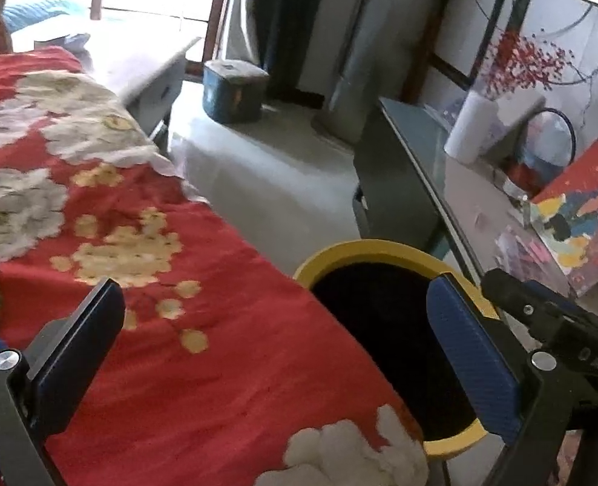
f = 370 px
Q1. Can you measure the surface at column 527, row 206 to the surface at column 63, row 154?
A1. Close to 94 cm.

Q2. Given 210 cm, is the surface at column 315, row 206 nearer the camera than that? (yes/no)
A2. Yes.

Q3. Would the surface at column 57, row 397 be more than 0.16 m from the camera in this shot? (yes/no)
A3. No.

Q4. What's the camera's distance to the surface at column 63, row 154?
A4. 30 cm, roughly.

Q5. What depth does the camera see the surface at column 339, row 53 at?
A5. 170 cm or so.

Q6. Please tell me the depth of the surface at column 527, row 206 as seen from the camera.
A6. It's roughly 80 cm from the lens.

